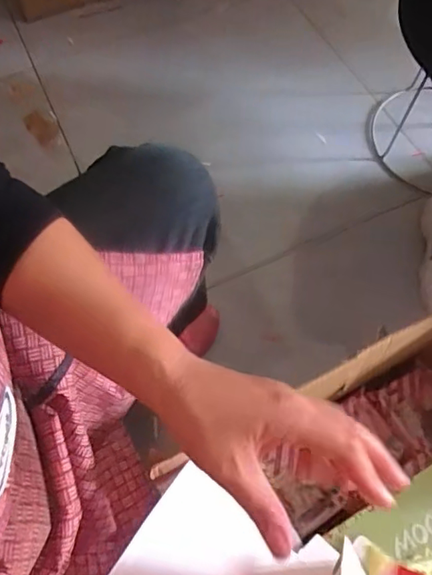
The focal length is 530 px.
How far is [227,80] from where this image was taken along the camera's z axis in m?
1.078

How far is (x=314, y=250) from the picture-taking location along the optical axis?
0.921 metres

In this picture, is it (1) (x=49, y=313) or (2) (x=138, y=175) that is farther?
(2) (x=138, y=175)

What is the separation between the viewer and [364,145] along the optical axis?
1042mm

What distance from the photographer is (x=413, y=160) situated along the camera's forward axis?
102.2cm

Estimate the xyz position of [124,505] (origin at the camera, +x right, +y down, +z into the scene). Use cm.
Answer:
(-10.1, 23.2, 60.4)

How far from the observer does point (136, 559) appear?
1.598 feet

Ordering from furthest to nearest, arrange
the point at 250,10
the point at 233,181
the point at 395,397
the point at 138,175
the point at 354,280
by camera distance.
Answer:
1. the point at 250,10
2. the point at 233,181
3. the point at 354,280
4. the point at 395,397
5. the point at 138,175

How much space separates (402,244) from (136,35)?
74.1cm

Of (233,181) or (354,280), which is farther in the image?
(233,181)

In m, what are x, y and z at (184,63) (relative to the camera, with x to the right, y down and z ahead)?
(-0.068, -0.494, 1.105)

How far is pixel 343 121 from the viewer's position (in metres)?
1.047

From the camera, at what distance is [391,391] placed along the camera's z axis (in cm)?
73.1

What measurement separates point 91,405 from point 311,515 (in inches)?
11.03

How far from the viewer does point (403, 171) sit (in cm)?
101.7

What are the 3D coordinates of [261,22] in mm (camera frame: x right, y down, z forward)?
(108, -628, 1188)

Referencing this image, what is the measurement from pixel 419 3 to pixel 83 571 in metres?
0.786

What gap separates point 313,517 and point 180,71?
87.0 centimetres

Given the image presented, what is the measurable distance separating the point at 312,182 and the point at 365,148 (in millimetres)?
130

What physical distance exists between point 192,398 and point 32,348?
0.620 ft

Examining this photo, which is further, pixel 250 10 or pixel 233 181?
pixel 250 10

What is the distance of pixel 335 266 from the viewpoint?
0.897m

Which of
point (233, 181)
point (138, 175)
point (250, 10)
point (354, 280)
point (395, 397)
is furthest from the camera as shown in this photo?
point (250, 10)
